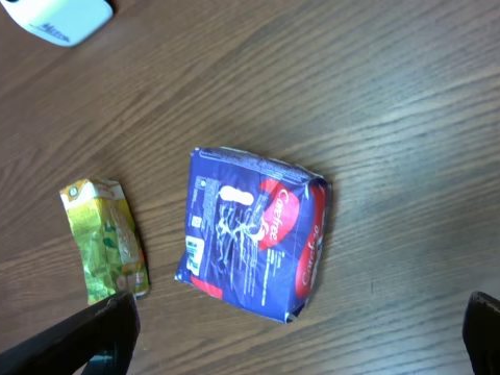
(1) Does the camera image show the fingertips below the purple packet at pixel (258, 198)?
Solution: Yes.
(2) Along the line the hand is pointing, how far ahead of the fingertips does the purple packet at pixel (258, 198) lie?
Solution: 170 mm forward.
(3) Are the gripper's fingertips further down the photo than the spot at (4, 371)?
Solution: No.
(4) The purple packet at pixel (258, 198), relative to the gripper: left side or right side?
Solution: It's left for the purple packet at pixel (258, 198).
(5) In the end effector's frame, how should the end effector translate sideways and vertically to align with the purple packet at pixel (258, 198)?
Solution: It's 33 mm left and 50 mm down in the gripper's frame.
